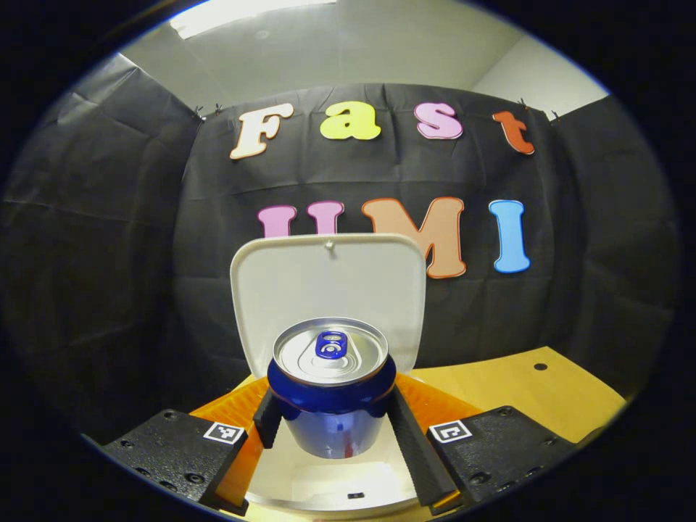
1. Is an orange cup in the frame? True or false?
False
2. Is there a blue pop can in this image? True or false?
True
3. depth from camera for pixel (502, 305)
664 millimetres
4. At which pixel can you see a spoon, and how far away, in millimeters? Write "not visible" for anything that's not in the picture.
not visible
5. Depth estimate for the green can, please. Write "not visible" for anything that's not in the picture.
not visible
